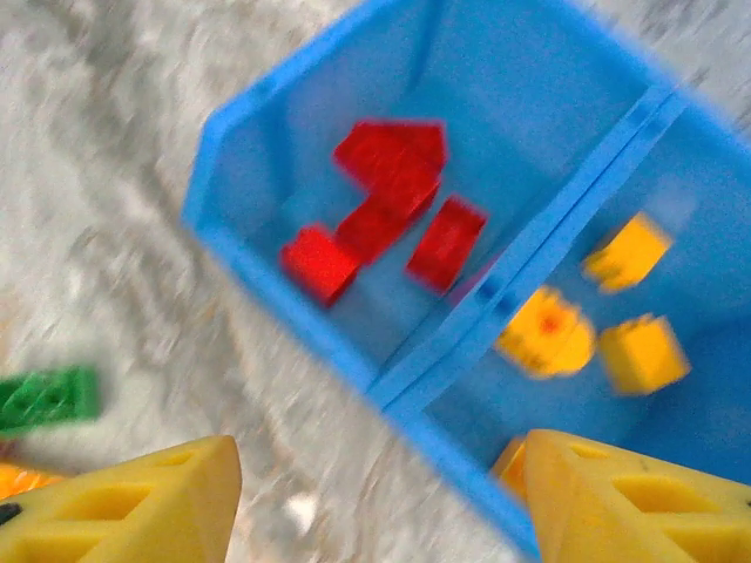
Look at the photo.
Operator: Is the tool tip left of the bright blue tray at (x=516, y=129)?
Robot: Yes.
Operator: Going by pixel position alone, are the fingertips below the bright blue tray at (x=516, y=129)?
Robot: Yes.
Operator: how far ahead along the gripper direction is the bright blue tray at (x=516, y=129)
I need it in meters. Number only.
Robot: 0.286
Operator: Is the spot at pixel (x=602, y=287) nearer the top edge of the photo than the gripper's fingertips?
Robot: Yes.
